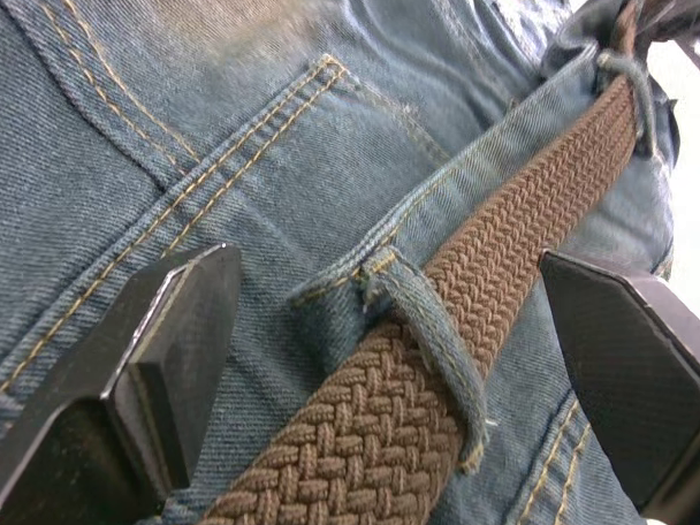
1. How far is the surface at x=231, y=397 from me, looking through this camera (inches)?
approximately 3.8 inches
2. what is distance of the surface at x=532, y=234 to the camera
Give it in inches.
approximately 5.1 inches
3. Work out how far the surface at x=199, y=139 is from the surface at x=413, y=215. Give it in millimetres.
approximately 63 millimetres
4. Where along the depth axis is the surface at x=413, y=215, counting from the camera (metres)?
approximately 0.134 metres
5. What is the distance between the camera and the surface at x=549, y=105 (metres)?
approximately 0.194 metres
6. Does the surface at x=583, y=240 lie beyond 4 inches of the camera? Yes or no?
yes
